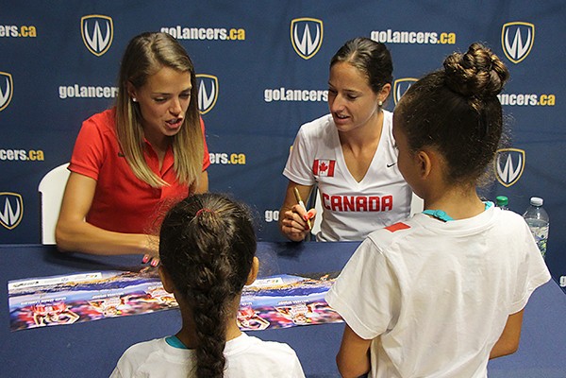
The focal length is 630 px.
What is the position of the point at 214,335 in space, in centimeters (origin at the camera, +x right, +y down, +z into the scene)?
(-11, 23, 98)

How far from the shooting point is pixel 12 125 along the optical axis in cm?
276

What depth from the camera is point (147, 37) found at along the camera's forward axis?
1.85 metres

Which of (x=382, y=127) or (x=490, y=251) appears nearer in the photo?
(x=490, y=251)

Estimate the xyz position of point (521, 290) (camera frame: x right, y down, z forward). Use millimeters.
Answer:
(452, 192, 1201)

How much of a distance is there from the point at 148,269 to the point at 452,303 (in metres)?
0.87

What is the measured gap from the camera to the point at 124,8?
2.66m

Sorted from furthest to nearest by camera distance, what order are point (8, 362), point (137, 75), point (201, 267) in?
point (137, 75) → point (8, 362) → point (201, 267)

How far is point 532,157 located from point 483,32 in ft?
2.06

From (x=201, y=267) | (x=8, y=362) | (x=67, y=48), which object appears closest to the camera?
(x=201, y=267)

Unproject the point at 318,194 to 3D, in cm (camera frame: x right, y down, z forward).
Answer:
(12, 2, 223)

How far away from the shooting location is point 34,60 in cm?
270

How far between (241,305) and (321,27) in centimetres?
159

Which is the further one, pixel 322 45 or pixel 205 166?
pixel 322 45

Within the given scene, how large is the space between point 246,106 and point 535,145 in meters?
1.34

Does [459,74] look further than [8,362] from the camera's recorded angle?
No

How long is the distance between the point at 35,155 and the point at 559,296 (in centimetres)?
219

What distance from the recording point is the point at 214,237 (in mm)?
1002

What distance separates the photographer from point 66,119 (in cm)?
276

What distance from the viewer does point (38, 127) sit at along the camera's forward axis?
109 inches

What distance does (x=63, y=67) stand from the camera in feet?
8.88

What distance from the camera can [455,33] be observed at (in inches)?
109

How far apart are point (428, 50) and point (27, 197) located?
6.25 ft
